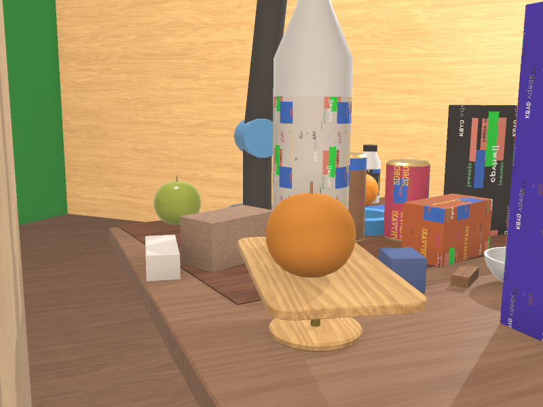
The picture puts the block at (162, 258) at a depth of sixty-seven centimetres.
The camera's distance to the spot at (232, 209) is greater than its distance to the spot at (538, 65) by twenty-nine centimetres.
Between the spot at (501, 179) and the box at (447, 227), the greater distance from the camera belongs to the spot at (501, 179).
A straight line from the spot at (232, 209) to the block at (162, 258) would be fourteen centimetres long.
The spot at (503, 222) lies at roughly ninety-two centimetres from the camera.
